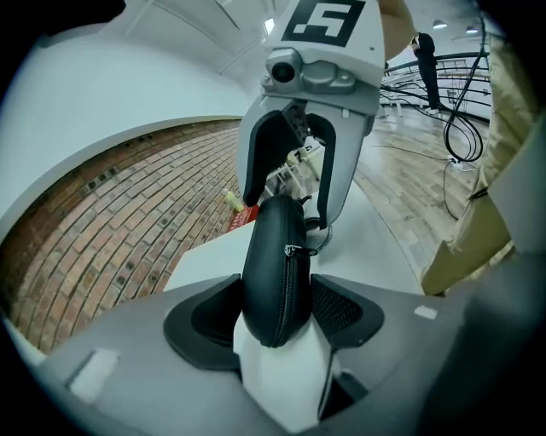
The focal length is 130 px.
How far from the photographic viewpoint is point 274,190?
206.9 centimetres

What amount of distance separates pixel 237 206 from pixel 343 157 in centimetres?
101.1

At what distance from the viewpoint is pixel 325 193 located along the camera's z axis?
9.2cm

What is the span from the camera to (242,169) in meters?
0.118

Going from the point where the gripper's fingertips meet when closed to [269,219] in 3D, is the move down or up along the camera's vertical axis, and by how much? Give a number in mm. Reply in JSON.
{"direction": "up", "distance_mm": 49}

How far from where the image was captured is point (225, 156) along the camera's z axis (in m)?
1.291

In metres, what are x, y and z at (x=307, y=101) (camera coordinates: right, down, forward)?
(0.027, -0.091, 0.082)

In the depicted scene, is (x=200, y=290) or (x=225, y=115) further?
(x=225, y=115)

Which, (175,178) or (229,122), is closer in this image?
(175,178)

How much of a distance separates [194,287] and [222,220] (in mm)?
935

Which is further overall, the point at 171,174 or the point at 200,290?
the point at 171,174

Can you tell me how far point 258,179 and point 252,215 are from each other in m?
0.839

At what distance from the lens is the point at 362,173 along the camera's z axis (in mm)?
1270

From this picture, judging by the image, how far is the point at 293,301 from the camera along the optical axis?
0.291 ft

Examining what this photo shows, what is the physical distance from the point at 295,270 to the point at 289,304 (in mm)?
28

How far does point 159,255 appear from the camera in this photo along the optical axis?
495 mm

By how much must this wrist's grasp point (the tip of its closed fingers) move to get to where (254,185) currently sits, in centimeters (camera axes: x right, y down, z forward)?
(-2.7, -8.3, 1.3)

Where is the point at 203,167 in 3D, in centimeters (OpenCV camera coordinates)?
(-59.5, -40.0, 96.3)

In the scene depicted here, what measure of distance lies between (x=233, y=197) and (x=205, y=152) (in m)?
0.547

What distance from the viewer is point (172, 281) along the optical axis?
33.1 cm

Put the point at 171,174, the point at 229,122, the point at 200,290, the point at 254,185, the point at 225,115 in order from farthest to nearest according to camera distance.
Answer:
1. the point at 229,122
2. the point at 225,115
3. the point at 171,174
4. the point at 254,185
5. the point at 200,290

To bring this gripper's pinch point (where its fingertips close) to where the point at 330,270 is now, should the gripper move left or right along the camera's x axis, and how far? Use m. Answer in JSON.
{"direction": "right", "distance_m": 0.050}

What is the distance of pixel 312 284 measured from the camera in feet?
0.336

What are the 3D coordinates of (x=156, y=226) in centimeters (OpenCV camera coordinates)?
(-61.1, 6.4, 52.7)

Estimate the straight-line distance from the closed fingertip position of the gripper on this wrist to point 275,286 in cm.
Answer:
1.7

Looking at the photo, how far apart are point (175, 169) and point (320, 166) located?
1555 mm

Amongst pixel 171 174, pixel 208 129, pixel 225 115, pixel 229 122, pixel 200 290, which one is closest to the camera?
pixel 200 290
